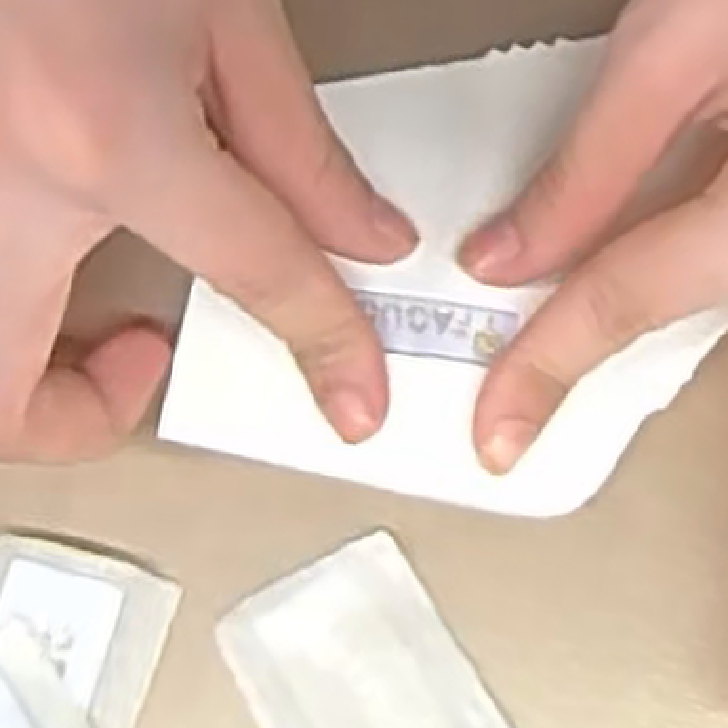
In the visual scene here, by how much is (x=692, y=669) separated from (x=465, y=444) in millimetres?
57

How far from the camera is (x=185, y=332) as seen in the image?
0.280 m

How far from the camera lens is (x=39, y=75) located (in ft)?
0.738

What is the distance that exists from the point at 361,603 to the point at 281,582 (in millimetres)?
15

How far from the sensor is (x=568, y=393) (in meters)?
0.276

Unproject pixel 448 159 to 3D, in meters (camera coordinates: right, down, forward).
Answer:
(0.016, -0.040, 0.290)

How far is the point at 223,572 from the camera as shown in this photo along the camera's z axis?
0.277m

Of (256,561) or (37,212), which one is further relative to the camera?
(256,561)

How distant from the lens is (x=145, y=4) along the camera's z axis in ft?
0.757

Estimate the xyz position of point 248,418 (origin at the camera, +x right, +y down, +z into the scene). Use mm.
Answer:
(-21, 10, 278)

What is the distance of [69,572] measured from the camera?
27.4 centimetres

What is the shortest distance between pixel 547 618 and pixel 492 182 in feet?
0.272

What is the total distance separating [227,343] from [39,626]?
0.194 ft

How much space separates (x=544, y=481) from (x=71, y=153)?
0.342ft

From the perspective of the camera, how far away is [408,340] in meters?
0.284

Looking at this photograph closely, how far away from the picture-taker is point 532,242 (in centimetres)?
27.4

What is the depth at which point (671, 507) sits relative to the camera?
0.274m

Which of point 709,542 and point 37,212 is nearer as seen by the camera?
point 37,212

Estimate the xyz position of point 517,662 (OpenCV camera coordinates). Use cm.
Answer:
(2.7, 5.3, 26.8)

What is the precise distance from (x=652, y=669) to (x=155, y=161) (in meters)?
0.124
